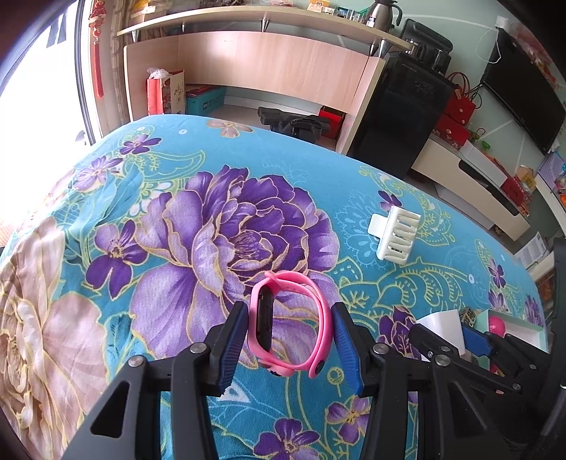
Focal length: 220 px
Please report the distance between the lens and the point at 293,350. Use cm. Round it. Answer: It's 14 cm away.
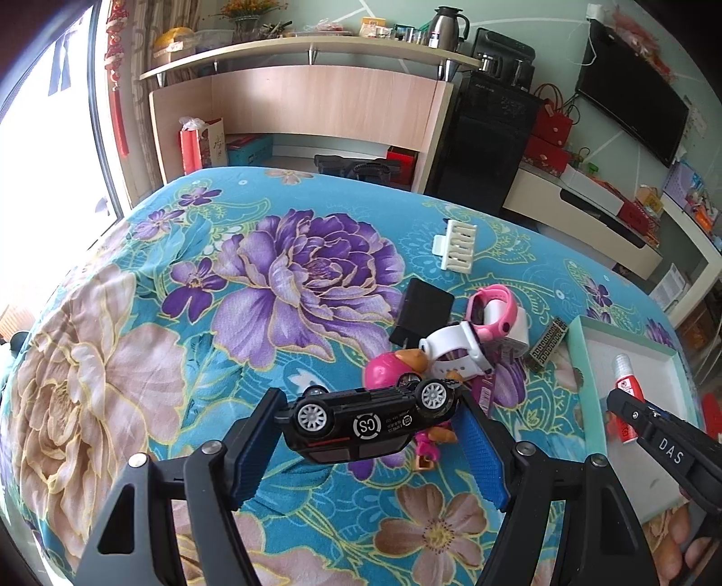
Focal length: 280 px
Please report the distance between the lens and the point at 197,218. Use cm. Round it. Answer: It's 29 cm away.
